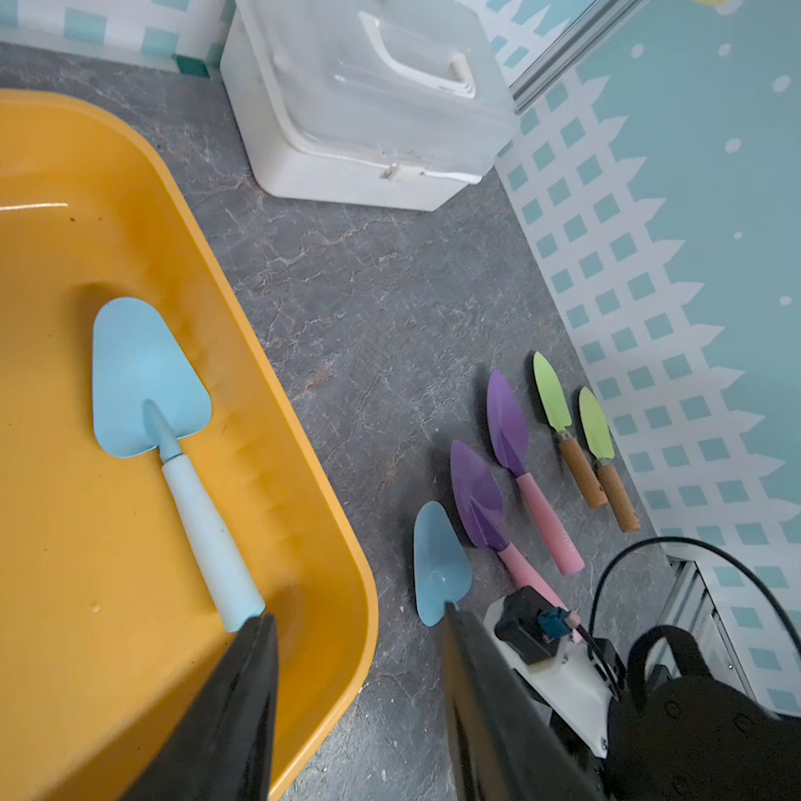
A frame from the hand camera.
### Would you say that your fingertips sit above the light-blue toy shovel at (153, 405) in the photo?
No.

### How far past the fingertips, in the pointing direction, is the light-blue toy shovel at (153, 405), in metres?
Around 0.194 metres.

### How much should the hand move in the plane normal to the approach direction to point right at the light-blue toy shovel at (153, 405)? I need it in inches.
Left: 5.1 inches, down: 2.0 inches.

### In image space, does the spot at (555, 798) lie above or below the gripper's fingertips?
Below.

